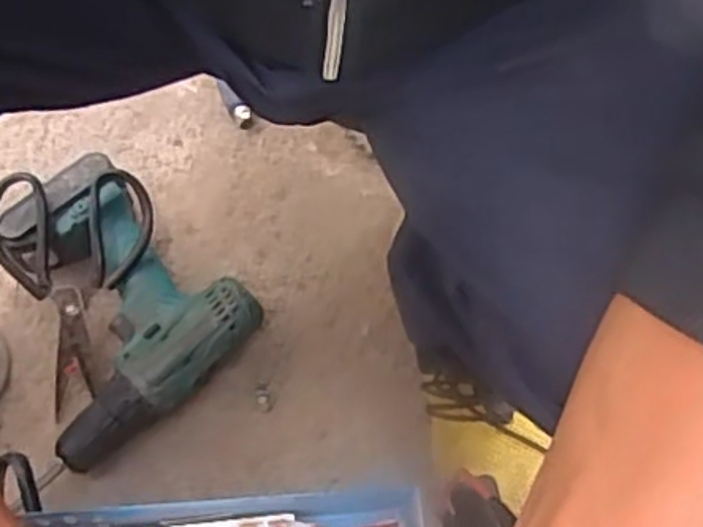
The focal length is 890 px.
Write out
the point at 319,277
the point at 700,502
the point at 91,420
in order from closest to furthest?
the point at 700,502, the point at 91,420, the point at 319,277

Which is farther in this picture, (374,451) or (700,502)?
(374,451)

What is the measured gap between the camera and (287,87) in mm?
464

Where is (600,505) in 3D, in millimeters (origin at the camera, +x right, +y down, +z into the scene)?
(60, 59, 218)

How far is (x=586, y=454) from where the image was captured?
0.756ft

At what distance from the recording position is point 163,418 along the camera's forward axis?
2.206ft

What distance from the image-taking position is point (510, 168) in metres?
0.371

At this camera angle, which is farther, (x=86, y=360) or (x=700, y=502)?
(x=86, y=360)

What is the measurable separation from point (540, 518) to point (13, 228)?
547 mm

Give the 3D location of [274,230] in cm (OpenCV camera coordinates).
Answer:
(-6.4, -2.8, 74.3)

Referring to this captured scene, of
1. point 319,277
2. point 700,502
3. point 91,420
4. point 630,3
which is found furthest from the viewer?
point 319,277

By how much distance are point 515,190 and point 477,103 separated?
5.1cm

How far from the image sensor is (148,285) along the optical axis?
68.1 centimetres

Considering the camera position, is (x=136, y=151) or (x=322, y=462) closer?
(x=322, y=462)

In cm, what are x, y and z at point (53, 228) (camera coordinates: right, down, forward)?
(-22.9, -2.7, 68.6)

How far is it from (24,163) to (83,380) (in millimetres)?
221

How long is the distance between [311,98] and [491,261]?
149mm

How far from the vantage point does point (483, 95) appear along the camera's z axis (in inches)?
15.42

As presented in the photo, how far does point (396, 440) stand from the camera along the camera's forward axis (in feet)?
2.159

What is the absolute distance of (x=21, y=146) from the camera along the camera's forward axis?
0.789 metres

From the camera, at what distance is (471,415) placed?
23.42 inches

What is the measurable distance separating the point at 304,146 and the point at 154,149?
13.3 cm

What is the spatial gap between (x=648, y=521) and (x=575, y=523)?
18mm
